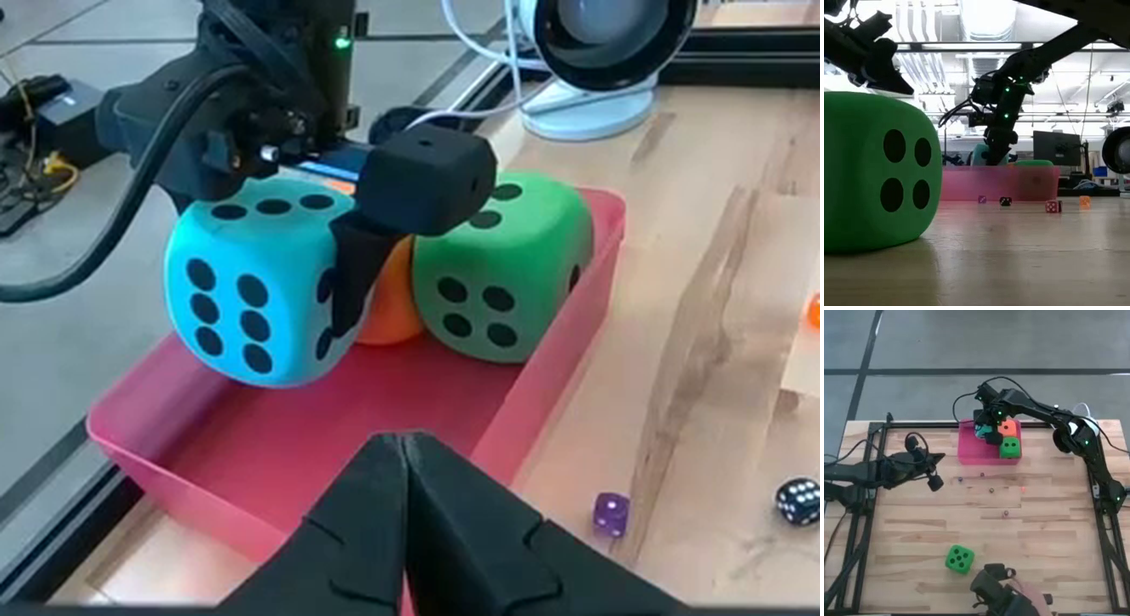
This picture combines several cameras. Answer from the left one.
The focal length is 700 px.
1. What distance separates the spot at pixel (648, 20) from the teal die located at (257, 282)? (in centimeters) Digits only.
35.9
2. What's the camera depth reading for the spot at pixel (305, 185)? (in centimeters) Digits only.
34.5
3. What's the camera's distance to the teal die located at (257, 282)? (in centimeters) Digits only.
30.4
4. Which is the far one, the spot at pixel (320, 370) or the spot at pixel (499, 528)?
spot at pixel (320, 370)
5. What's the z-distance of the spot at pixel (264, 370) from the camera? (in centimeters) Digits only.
32.9
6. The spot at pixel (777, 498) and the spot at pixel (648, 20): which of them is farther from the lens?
spot at pixel (648, 20)
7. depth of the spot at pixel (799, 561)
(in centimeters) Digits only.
28.8
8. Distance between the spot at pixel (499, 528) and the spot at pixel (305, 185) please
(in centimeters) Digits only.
29.1
